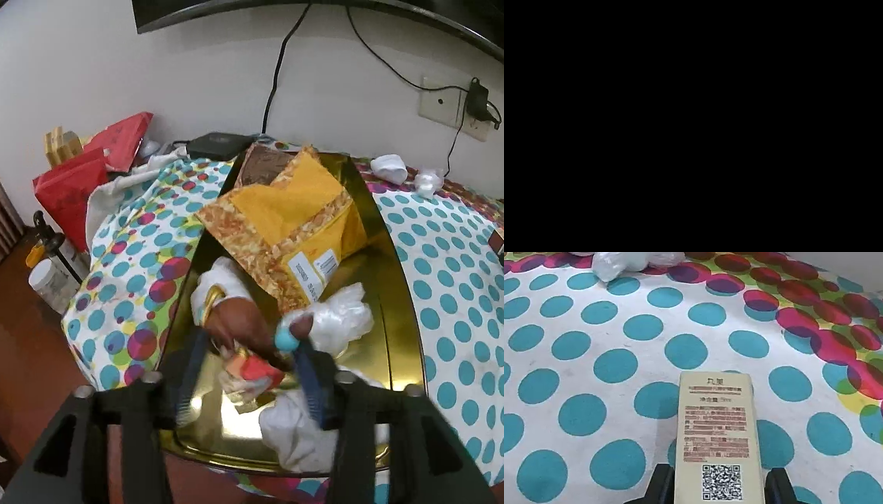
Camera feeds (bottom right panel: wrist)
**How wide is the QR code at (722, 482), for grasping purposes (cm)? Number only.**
1.3

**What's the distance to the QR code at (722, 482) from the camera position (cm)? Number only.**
10.2

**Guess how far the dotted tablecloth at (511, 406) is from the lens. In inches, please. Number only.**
5.6

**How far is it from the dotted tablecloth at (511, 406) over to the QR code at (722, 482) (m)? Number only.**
0.118

